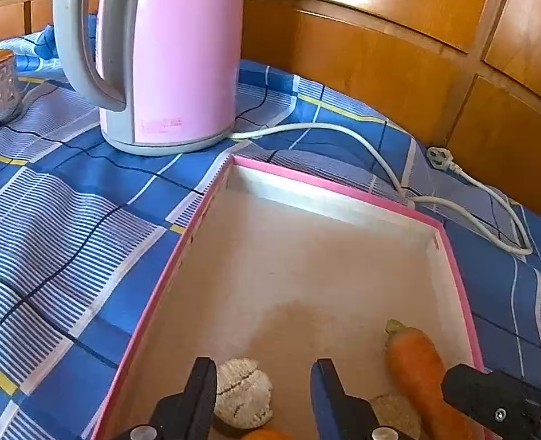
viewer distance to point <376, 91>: 44.1 cm.
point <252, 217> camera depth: 26.6 cm.
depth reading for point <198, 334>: 17.9 cm.
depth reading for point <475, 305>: 25.8 cm.
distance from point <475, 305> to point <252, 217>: 20.2 cm.
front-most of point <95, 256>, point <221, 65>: Point <95, 256>.
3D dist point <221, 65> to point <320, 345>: 25.1 cm.
